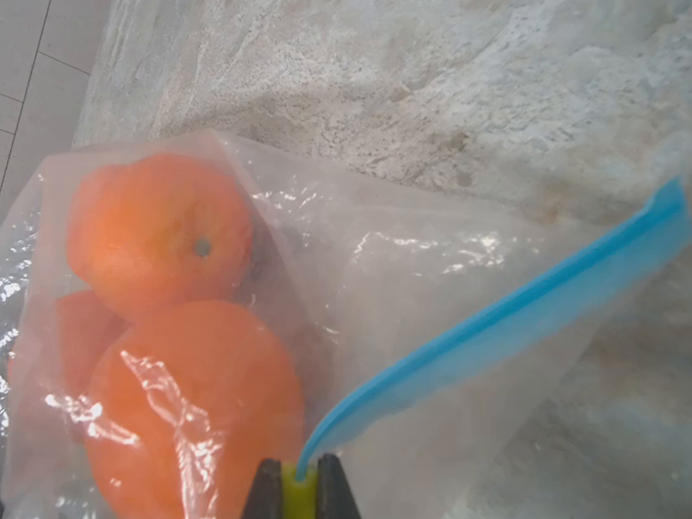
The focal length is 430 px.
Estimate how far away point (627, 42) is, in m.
0.123
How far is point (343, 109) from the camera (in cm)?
20.1
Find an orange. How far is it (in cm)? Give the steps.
Pixel: (161, 218)
Opposite edges: (67, 256), (249, 212)
Size in the image = sqrt((249 - 67)^2 + (256 - 212)^2) = 187 px
Actual size ≈ 7.6 cm
Depth = focal length * actual size / size in the image = 430 * 7.6 / 187 = 17.5 cm
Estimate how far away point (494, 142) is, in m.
0.146
